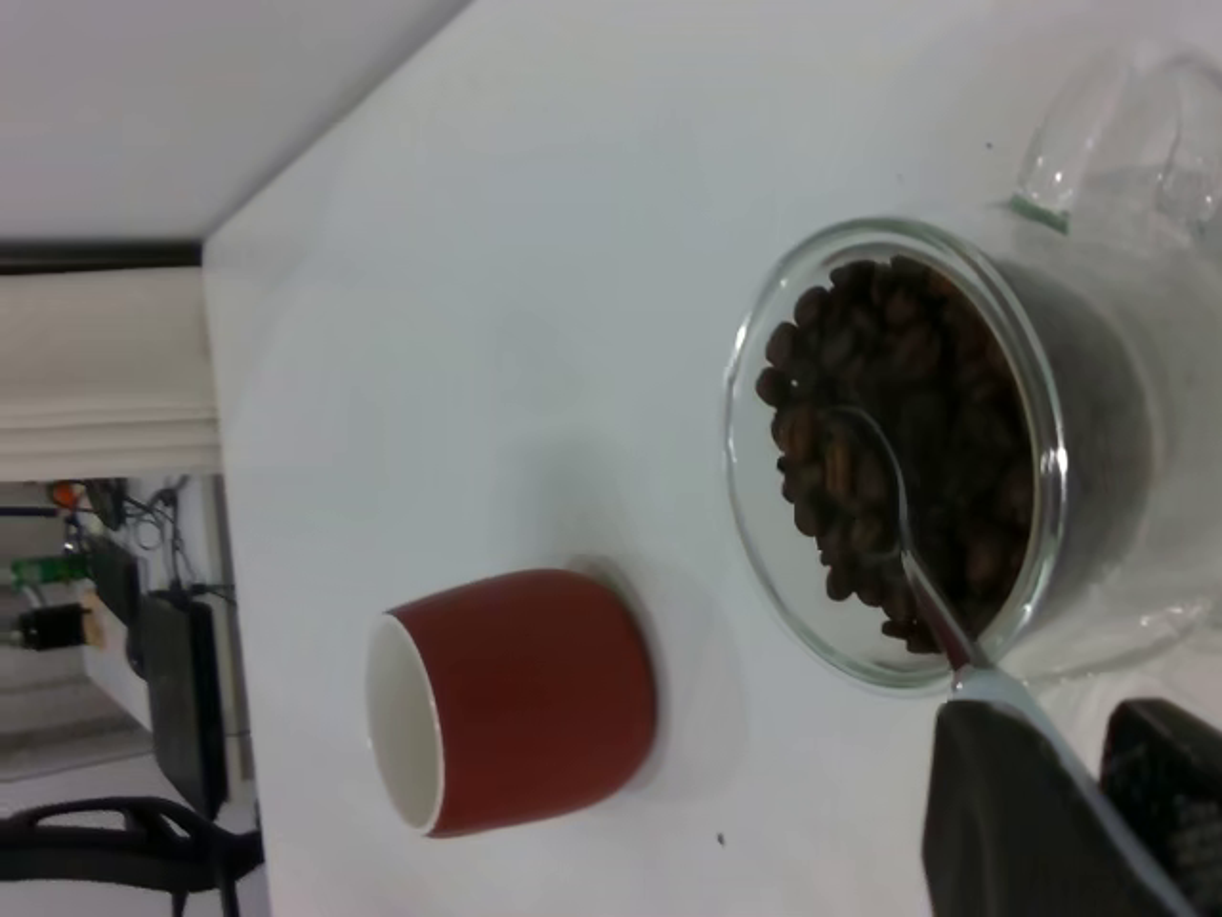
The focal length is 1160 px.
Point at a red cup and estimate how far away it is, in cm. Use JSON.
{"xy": [510, 702], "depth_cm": 39.4}
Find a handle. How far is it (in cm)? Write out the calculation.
Location: (1127, 138)
Edges: (1114, 222), (1125, 46)
Size in pixels = √((1125 - 1114)² + (222 - 46)²) = 176 px
Physical size ≈ 3.7 cm
Distance = focal length · physical size / size in pixels = 1160 · 3.7 / 176 = 24.4 cm
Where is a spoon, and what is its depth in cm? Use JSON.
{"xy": [978, 679], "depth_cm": 19.1}
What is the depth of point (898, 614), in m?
0.224
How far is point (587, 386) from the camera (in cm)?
45.2
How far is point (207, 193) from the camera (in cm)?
81.6
